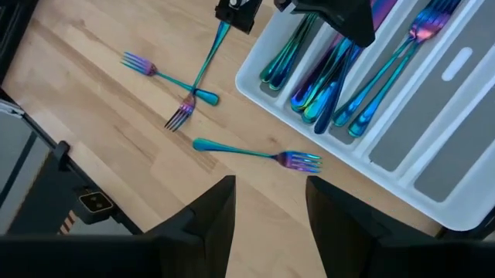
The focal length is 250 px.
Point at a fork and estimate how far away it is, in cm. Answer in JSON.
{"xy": [302, 161], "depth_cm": 34.4}
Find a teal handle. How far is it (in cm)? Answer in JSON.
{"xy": [203, 145], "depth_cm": 39.9}
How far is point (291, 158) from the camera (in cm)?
35.0
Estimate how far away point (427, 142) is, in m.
0.297
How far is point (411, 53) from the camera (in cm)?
30.3
